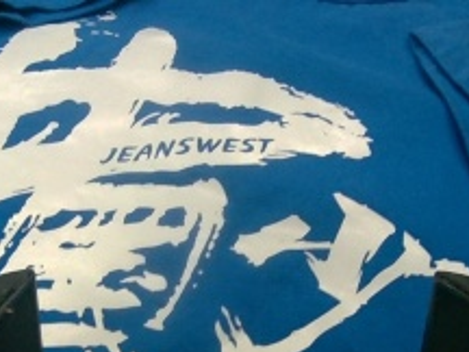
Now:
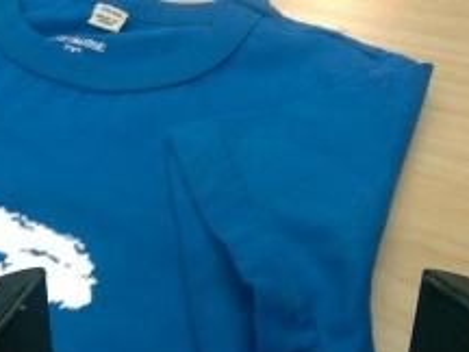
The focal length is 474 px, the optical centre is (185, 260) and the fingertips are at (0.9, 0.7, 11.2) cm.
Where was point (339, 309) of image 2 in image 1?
out of view
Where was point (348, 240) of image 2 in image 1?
out of view
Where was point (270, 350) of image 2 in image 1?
out of view
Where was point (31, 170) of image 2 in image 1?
[290, 53]
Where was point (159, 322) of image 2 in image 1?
[442, 172]
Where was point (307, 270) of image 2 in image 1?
out of view
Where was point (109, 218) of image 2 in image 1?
[374, 92]
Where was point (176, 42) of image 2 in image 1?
out of view
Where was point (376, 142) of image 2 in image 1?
out of view
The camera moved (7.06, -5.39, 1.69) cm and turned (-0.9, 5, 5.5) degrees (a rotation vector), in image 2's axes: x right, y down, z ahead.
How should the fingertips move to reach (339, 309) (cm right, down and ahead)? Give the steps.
Match in image 1: out of view, so can't triangulate
Depth by eye: about 12.8 cm
Right of the camera = (x - centre x) * depth / focal length = (339 - 185) * 12.8 / 474 = 4.2 cm
Down from the camera = (y - centre y) * depth / focal length = (309 - 260) * 12.8 / 474 = 1.3 cm
Offset = (right, down, depth) - fingertips = (4.2, 1.3, 12.8) - (0.9, 0.7, 11.2) = (3.3, 0.6, 1.6) cm
If I closed now, would that point be between the fingertips? maybe
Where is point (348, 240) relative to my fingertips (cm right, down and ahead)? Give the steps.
Match in image 1: out of view, so can't triangulate
Depth by eye: about 14.0 cm
Right of the camera = (x - centre x) * depth / focal length = (348 - 185) * 14.0 / 474 = 4.8 cm
Down from the camera = (y - centre y) * depth / focal length = (240 - 260) * 14.0 / 474 = -0.6 cm
Offset = (right, down, depth) - fingertips = (4.8, -0.6, 14.0) - (0.9, 0.7, 11.2) = (3.9, -1.3, 2.8) cm
If I closed now, would that point be between the fingertips? no
